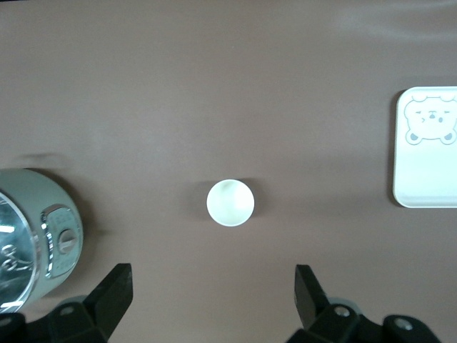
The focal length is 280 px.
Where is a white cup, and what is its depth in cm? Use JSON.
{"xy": [230, 198], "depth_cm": 48.5}
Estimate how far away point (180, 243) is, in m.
0.546
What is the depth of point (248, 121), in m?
0.522
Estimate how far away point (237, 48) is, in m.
0.512
